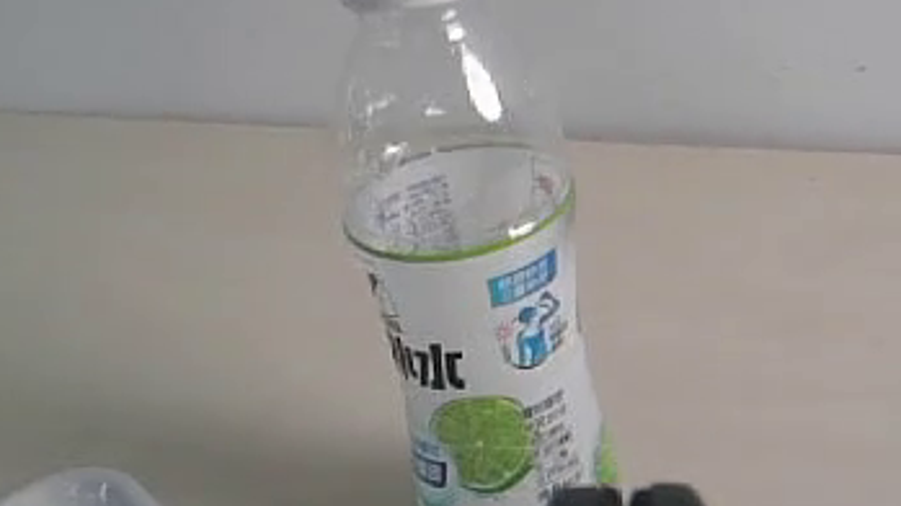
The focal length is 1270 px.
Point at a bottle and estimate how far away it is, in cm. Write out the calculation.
Pixel: (471, 305)
Edges: (365, 273), (574, 218)
Span in pixels = √((574 - 365)² + (273 - 218)²) = 216 px
Actual span ≈ 6.5 cm
Distance from the camera = focal length × actual span / span in pixels = 1270 × 6.5 / 216 = 38.2 cm
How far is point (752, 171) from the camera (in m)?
0.675
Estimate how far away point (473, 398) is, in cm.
39.7
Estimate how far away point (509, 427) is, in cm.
40.4
